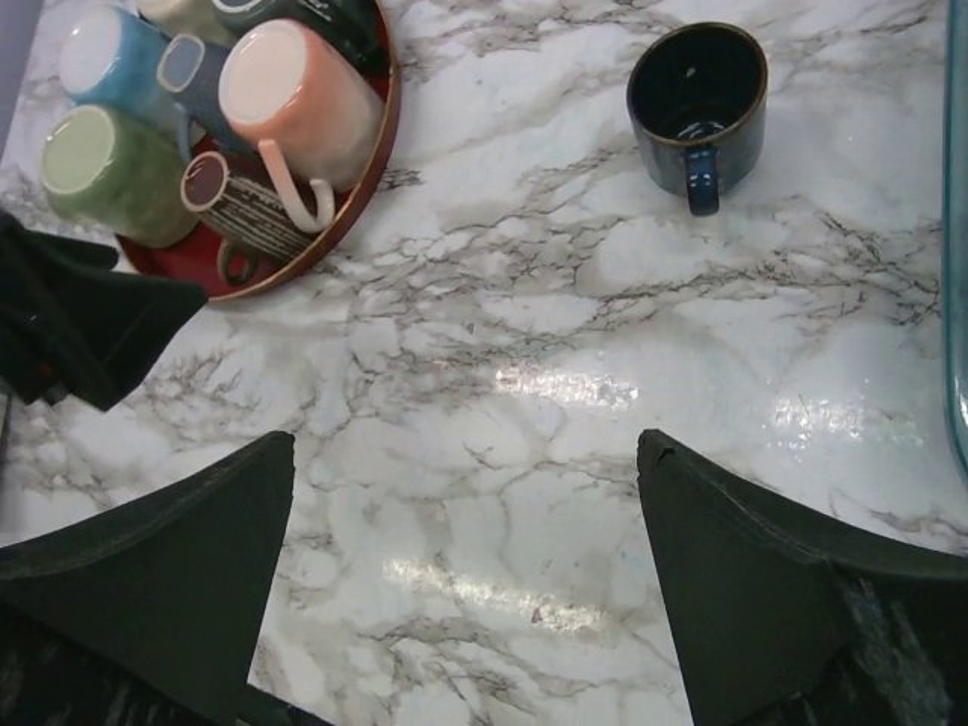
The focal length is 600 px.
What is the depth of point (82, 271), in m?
0.26
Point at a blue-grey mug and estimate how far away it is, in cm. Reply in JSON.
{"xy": [698, 83], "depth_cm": 31.6}
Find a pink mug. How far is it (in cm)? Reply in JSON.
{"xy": [294, 99], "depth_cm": 36.5}
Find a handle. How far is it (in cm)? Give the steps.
Position in the image: (701, 159)
Edge pixels: (700, 149), (704, 215)
Span in pixels = √((704 − 700)² + (215 − 149)²) = 66 px
Actual span ≈ 3.1 cm
Distance from the camera = focal length × actual span / span in pixels = 600 × 3.1 / 66 = 28.2 cm
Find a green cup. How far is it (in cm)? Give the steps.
Position in the image: (109, 170)
Edge pixels: (106, 226), (140, 125)
Span in pixels = √((140 − 106)² + (226 − 125)²) = 107 px
Actual span ≈ 8.3 cm
Distance from the camera = focal length × actual span / span in pixels = 600 × 8.3 / 107 = 46.5 cm
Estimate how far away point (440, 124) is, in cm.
43.0
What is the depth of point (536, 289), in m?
0.38
